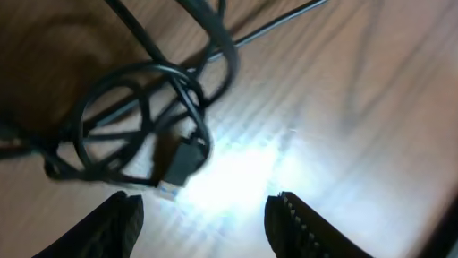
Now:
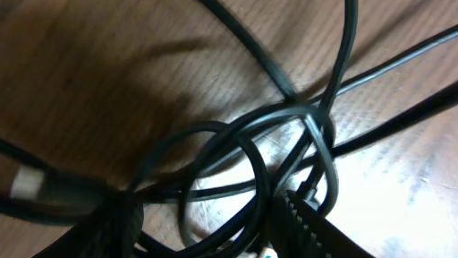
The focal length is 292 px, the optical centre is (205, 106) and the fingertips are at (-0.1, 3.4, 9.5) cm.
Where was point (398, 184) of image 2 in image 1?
[273, 134]
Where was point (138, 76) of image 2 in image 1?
[53, 38]
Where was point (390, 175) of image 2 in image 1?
[266, 126]
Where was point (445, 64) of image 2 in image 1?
[303, 39]
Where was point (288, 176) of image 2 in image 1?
[173, 122]
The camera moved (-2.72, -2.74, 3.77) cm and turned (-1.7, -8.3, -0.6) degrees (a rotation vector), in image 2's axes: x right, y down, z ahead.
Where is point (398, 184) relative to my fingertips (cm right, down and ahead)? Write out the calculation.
Match in image 1: (273, 134)
Lens distortion: small
Corrected for the turn = (273, 134) rotated by (1.7, 8.3, 0.6) degrees = (319, 127)
Parallax in x = 319 - 398 = -79 px
Pixels from centre = 319 - 205 = 114 px
Depth = (focal length * move right - pixels from centre * move ahead) / parallax = (292 * (-2.72) - 114 * 3.77) / (-79) = (-794.24 - 429.78) / (-79) = -1224.02 / (-79) = 15.5 cm
Right of the camera = (x - centre x) * depth / focal length = (398 - 205) * 15.5 / 292 = 10.2 cm
Down from the camera = (y - centre y) * depth / focal length = (184 - 106) * 15.5 / 292 = 4.1 cm
Offset = (right, down, depth) - fingertips = (10.2, 4.1, 15.5) - (-0.1, 3.4, 9.5) = (10.3, 0.7, 6.0) cm
If I closed now, would that point be between the fingertips? no
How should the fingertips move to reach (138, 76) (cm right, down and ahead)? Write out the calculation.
Match in image 1: (53, 38)
Lens distortion: small
Corrected for the turn = (53, 38) rotated by (1.7, 8.3, 0.6) degrees = (103, 32)
Parallax in y = 32 - 76 = -44 px
Pixels from centre = 32 - 106 = -74 px
Depth = (focal length * move down - pixels from centre * move ahead) / parallax = (292 * (-2.74) - (-74) * 3.77) / (-44) = (-800.08 - (-278.98)) / (-44) = -521.1 / (-44) = 11.8 cm
Right of the camera = (x - centre x) * depth / focal length = (138 - 205) * 11.8 / 292 = -2.7 cm
Down from the camera = (y - centre y) * depth / focal length = (76 - 106) * 11.8 / 292 = -1.2 cm
Offset = (right, down, depth) - fingertips = (-2.7, -1.2, 11.8) - (-0.1, 3.4, 9.5) = (-2.6, -4.6, 2.3) cm
If I closed now, would that point be between the fingertips? no
